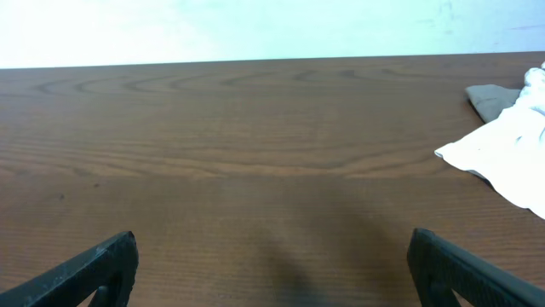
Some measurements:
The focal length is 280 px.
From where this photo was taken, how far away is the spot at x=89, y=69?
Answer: 61.5 centimetres
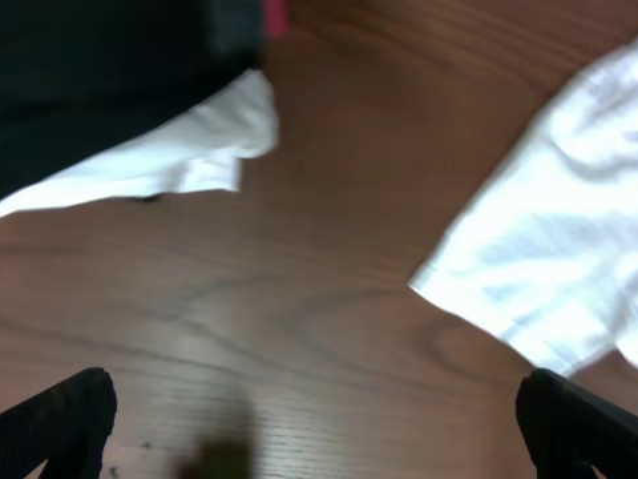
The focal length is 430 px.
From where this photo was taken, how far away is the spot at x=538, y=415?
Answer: 8.9 centimetres
